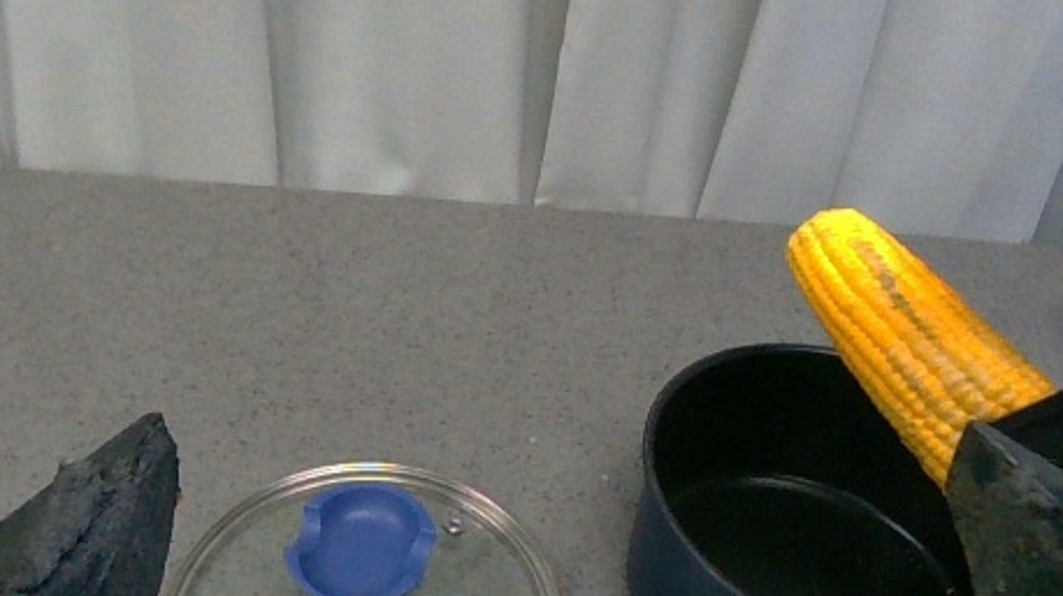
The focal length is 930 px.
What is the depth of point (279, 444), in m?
0.49
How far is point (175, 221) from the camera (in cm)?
66.5
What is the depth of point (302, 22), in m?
0.66
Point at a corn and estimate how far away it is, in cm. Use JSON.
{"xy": [931, 367], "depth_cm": 32.2}
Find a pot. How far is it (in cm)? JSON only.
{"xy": [799, 578], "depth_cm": 42.5}
